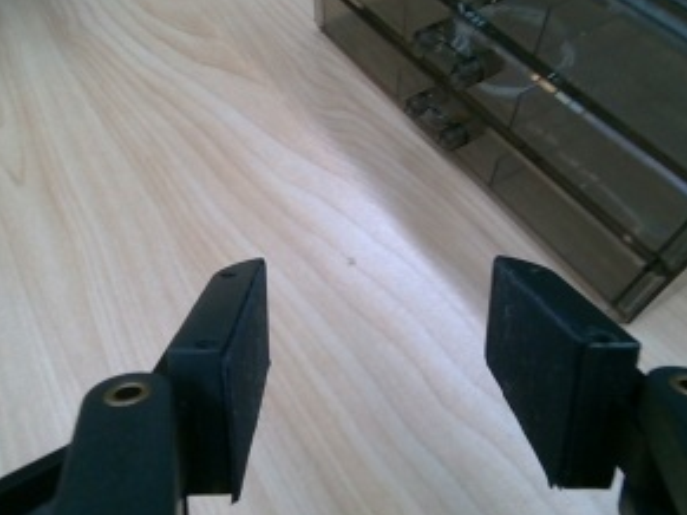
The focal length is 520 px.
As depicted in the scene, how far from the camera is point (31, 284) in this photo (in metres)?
0.221

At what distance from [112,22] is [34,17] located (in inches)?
2.15

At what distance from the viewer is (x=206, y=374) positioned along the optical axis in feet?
0.223

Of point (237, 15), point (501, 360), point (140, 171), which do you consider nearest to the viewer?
point (501, 360)

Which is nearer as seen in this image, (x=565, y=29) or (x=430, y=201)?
(x=565, y=29)

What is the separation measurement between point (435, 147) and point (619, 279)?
10.6cm

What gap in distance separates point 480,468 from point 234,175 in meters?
0.167

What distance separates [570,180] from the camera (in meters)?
0.191

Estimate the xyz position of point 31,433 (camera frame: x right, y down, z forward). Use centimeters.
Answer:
(-11.6, 6.5, 18.7)

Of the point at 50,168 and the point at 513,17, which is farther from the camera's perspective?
the point at 50,168

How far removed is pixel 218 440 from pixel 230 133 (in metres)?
0.219

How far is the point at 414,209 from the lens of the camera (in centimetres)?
23.6

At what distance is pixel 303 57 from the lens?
11.60 inches

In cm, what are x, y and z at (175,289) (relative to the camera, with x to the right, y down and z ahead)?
(-7.1, 1.4, 21.7)

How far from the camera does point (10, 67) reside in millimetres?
301

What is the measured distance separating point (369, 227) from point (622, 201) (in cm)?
10.0

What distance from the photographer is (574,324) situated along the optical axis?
0.073 metres

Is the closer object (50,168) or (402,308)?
(402,308)

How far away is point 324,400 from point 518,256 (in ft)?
0.337

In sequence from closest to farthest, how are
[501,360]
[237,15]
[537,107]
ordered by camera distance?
[501,360] < [537,107] < [237,15]

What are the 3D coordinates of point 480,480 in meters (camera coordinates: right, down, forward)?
(0.047, 0.076, 0.174)

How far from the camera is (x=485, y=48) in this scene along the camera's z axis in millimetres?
195

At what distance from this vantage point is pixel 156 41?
1.011 feet
